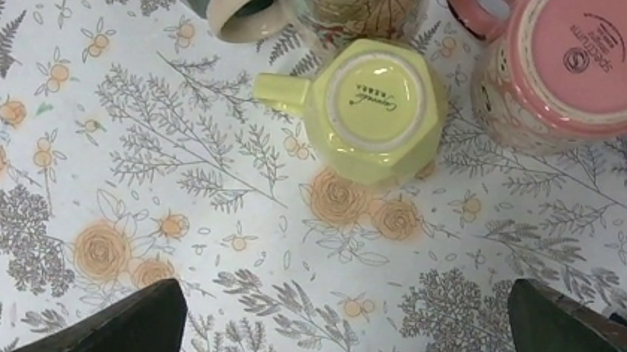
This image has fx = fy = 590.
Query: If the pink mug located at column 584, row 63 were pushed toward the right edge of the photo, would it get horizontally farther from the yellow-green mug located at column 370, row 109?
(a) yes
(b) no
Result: a
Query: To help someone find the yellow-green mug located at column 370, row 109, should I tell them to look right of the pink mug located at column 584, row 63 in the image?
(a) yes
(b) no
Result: b
